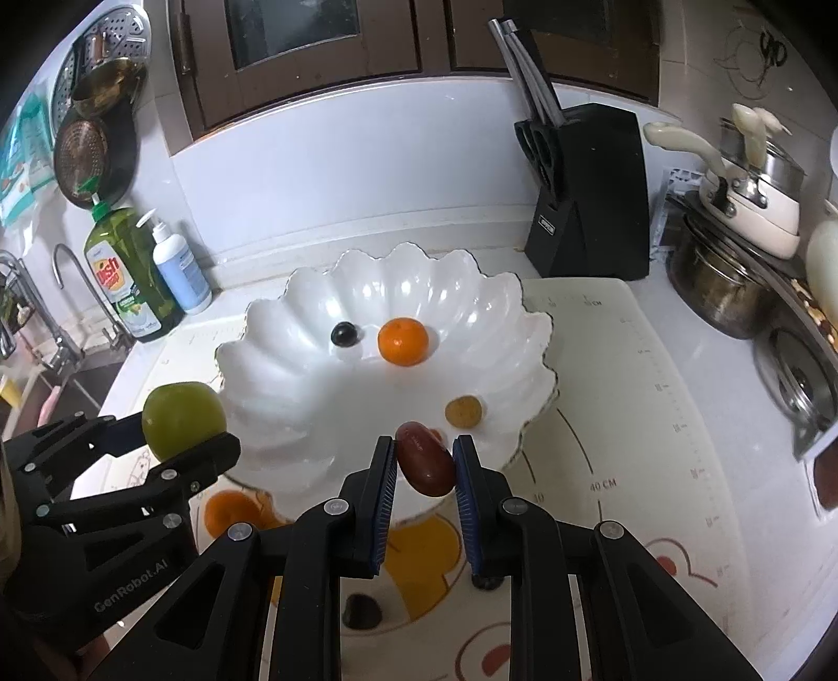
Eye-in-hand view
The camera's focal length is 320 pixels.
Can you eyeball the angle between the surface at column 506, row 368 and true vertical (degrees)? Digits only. 38
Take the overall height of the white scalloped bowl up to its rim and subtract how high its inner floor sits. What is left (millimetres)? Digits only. 59
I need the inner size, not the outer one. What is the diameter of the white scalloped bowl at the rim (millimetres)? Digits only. 260
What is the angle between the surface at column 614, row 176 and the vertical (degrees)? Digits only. 1
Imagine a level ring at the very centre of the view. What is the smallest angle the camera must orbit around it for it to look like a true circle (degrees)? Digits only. 45
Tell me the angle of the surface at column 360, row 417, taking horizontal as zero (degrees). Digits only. 1
